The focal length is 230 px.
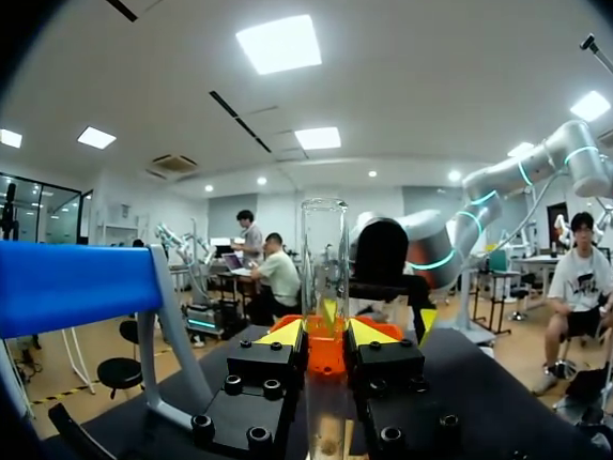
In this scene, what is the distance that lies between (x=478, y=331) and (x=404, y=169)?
3259mm

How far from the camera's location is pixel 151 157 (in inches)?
124.90

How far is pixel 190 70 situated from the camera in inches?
59.35

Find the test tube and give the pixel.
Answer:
(323, 247)

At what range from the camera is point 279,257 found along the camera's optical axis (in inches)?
91.98

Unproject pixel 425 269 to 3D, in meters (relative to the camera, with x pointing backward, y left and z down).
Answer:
(-0.406, -0.237, 0.078)

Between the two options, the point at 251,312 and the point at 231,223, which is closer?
the point at 251,312

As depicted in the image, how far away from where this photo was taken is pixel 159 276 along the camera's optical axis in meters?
0.217

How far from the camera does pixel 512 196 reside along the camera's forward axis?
4015 mm

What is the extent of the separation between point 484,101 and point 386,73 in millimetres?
1257

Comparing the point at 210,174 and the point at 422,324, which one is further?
the point at 210,174

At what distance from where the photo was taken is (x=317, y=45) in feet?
4.469

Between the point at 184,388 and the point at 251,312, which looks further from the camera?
the point at 251,312

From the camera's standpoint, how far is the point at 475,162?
330.4cm

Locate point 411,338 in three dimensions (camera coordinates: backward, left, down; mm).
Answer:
(-548, -296, 312)

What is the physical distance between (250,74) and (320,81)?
686 mm

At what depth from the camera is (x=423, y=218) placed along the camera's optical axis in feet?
1.331

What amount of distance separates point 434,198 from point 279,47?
4.998 m
